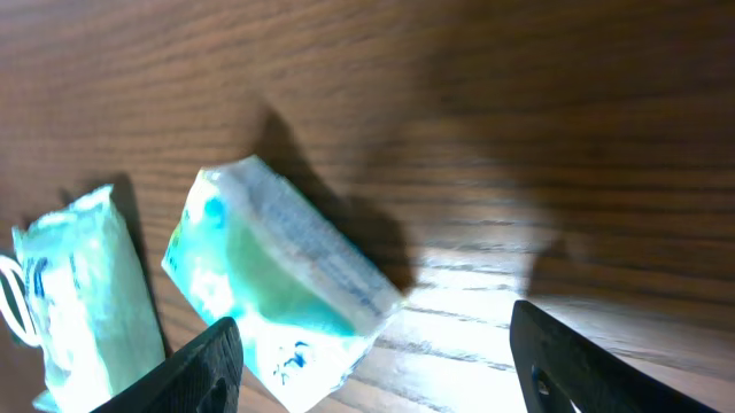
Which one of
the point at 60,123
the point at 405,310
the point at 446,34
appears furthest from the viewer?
the point at 60,123

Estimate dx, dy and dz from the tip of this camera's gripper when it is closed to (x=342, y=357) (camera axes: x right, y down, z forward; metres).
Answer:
(-0.006, 0.008, 0.009)

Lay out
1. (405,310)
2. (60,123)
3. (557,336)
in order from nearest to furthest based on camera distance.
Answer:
(557,336) < (405,310) < (60,123)

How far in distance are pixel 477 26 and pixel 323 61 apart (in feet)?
0.154

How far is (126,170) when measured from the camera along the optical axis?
0.179 metres

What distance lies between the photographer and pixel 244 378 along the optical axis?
174mm

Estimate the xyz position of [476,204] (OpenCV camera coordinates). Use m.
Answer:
(0.031, 0.000, 0.104)

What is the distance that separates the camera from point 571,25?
85mm

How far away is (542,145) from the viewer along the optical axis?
0.093 m

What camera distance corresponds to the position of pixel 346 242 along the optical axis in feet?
0.402

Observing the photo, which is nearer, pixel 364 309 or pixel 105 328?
pixel 364 309

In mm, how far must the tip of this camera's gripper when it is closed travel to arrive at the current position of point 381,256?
34

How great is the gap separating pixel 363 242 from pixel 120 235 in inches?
5.01

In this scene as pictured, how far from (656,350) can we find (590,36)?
0.257 ft

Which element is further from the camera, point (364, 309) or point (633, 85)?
point (364, 309)

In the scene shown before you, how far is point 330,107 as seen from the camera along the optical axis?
119 mm

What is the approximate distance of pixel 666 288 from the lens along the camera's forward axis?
8.8 centimetres

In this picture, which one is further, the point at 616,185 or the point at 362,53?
the point at 362,53

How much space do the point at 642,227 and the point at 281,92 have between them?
0.362 feet

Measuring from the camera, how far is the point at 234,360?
9.3 cm

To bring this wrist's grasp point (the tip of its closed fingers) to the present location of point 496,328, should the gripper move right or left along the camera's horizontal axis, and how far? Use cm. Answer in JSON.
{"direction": "right", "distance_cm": 4.0}

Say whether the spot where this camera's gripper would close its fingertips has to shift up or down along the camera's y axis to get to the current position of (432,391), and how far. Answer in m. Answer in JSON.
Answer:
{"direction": "down", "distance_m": 0.029}

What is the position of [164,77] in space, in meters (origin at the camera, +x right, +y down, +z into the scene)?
(-0.081, -0.052, 0.151)

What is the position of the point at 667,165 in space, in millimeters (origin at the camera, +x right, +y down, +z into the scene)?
(68, -9, 82)

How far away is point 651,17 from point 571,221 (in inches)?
1.87

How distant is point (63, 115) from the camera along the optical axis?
0.193m

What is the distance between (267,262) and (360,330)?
0.033m
